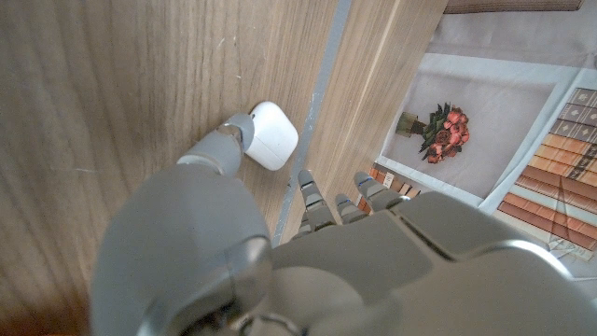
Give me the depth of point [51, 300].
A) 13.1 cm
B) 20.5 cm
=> A) 13.1 cm
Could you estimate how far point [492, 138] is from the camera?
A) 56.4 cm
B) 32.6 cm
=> B) 32.6 cm
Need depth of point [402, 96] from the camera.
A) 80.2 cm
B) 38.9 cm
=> B) 38.9 cm
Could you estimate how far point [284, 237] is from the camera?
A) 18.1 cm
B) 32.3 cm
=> B) 32.3 cm
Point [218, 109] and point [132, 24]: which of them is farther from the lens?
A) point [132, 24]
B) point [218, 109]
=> B) point [218, 109]
